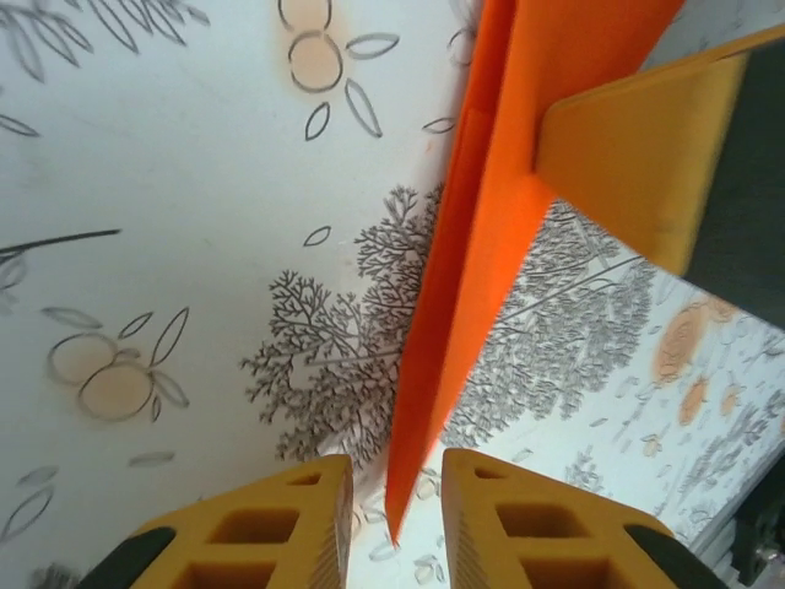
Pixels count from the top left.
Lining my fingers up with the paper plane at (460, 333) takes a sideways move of 1.4 centimeters right.
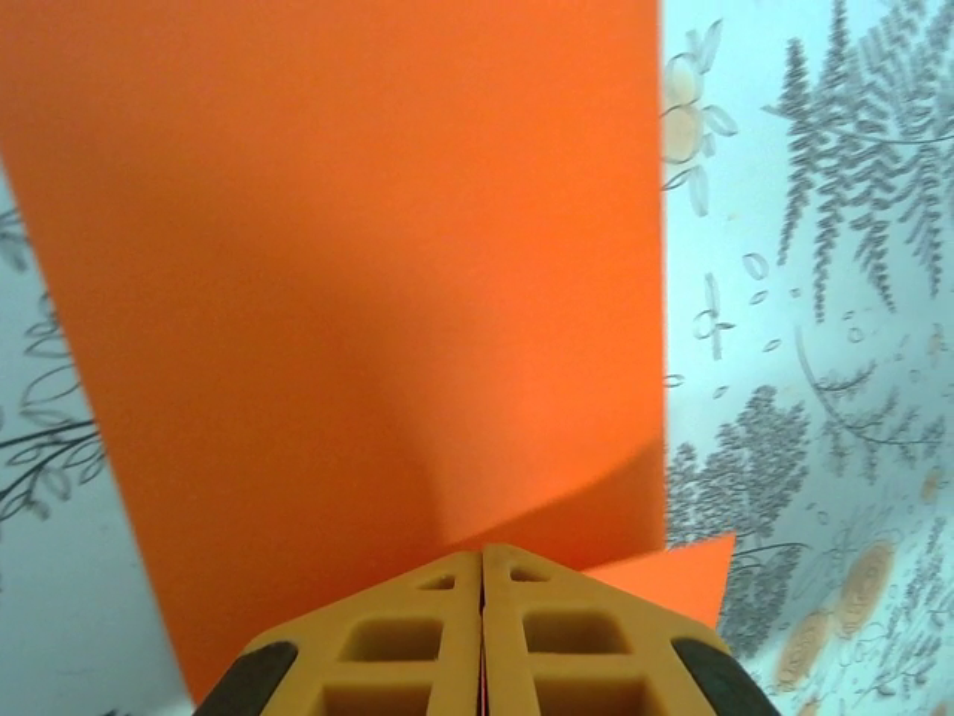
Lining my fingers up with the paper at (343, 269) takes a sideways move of 2.0 centimeters left.
